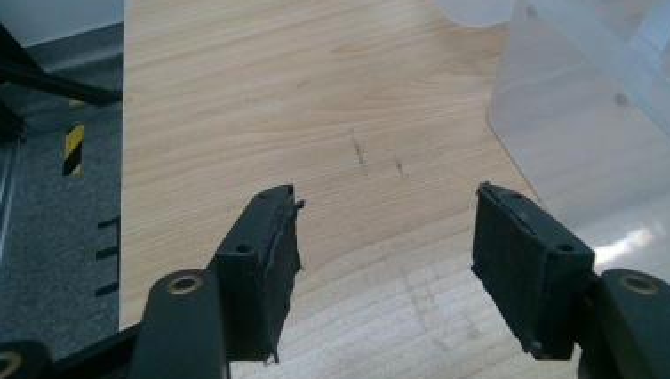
i need the depth for the spot at pixel (496, 157)
(1) 498mm
(2) 302mm
(3) 183mm
Answer: (2)
If I'm looking through this camera, how far away is the spot at pixel (29, 100)?
(1) 690mm
(2) 2618mm
(3) 5099mm
(4) 1344mm
Answer: (4)
what is distance of the spot at pixel (569, 25) to the camera
(1) 36mm
(2) 380mm
(3) 79mm
(4) 173mm
Answer: (4)
Depth reading at the spot at pixel (77, 296)?
(1) 236mm
(2) 461mm
(3) 121mm
(4) 900mm
Answer: (4)
